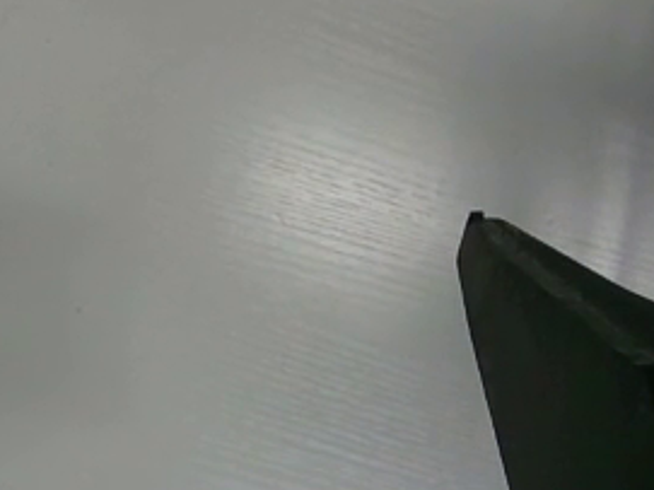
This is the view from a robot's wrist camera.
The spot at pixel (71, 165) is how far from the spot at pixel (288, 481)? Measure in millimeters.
Straight line: 144 millimeters.
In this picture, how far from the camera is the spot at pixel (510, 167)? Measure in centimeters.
I'd say 38.3 centimeters.
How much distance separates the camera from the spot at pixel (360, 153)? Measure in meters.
Roughly 0.368 meters from the viewpoint.
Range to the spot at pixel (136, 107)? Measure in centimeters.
34.9 centimeters from the camera.
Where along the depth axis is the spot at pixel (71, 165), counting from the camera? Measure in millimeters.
I'd estimate 344 millimeters.
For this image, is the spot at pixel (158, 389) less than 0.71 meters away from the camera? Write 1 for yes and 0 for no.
1
